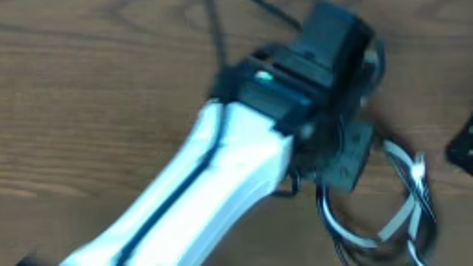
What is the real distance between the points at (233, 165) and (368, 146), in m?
0.236
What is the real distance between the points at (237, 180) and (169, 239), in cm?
6.6
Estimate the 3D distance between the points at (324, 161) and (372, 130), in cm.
5.9
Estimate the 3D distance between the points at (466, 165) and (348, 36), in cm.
19.8
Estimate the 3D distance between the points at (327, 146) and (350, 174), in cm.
5.8
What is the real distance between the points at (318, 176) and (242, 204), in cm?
20.6
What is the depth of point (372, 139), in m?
0.748
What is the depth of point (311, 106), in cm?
58.3
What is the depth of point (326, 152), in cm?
70.7
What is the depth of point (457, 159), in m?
0.794
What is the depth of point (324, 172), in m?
0.759
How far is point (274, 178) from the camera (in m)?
0.582
